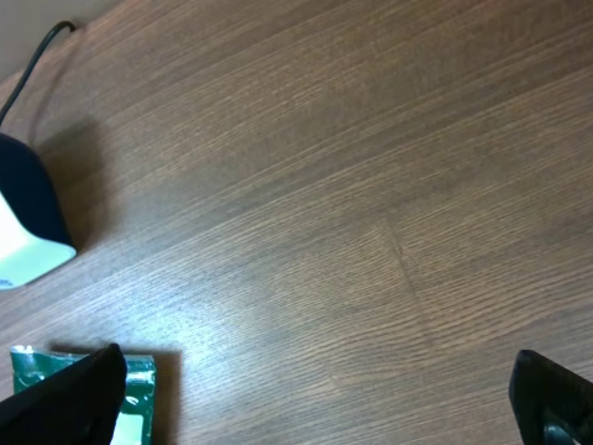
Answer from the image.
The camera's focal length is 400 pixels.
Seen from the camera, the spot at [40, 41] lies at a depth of 38.9 cm.
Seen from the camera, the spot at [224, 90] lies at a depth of 33.4 cm.
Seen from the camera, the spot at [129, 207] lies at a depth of 35.1 cm.
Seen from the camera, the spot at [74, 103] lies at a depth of 38.2 cm.
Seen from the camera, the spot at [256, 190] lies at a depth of 31.6 cm.
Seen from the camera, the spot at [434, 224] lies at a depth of 27.2 cm.
